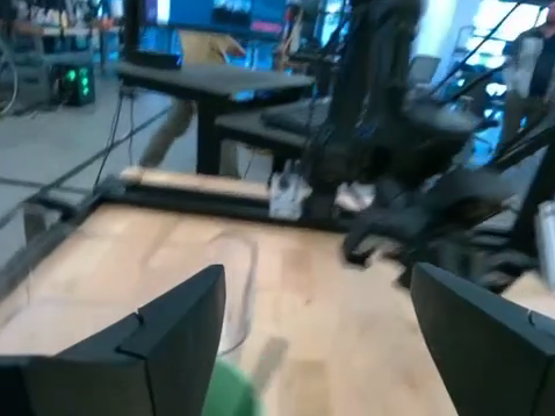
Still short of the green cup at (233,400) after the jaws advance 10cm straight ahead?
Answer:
No
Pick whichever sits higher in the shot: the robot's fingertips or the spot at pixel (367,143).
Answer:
The spot at pixel (367,143)
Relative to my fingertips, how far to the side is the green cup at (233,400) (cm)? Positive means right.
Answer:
-3.7
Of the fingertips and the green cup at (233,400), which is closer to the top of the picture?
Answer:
The fingertips
